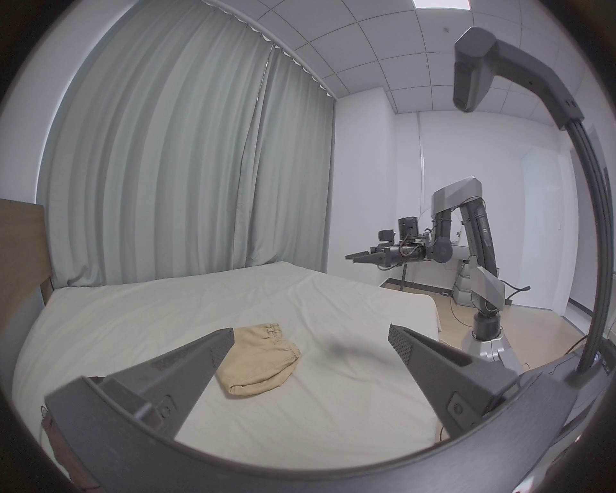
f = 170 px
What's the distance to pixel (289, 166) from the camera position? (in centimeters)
165.8 centimeters
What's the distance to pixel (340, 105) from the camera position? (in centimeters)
214.9 centimeters
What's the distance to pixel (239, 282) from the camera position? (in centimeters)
106.8 centimeters
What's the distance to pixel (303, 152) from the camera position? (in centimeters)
179.4 centimeters
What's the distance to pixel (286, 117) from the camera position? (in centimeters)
150.7 centimeters
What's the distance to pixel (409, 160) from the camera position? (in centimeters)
225.3 centimeters
